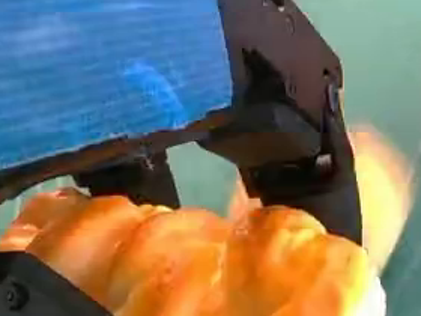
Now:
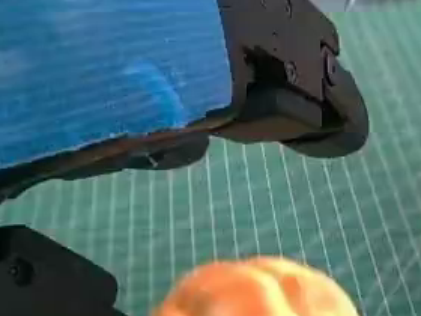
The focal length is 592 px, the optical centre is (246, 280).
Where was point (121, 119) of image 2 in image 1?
on the gripper
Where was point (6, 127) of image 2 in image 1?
on the gripper
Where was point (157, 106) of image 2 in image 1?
on the gripper
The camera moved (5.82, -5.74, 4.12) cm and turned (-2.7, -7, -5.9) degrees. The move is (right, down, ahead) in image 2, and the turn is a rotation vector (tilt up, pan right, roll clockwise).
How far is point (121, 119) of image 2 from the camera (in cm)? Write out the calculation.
Match in image 1: it moves with the camera, so can't triangulate
Depth ≈ 6.5 cm
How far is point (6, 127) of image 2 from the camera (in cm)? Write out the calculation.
Match in image 1: it moves with the camera, so can't triangulate
Depth ≈ 5.7 cm
